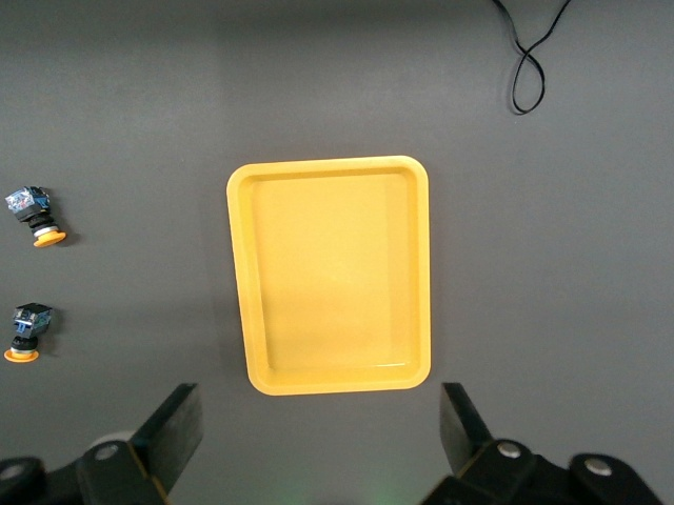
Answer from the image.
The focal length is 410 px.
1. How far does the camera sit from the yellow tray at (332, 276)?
58.6 cm
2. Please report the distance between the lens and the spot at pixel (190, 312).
60.1 cm
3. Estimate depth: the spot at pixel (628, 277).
58.4 cm
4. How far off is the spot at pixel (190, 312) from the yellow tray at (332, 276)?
21.8 cm
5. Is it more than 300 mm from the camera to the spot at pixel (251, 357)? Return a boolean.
true
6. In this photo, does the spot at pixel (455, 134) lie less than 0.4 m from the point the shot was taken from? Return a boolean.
false
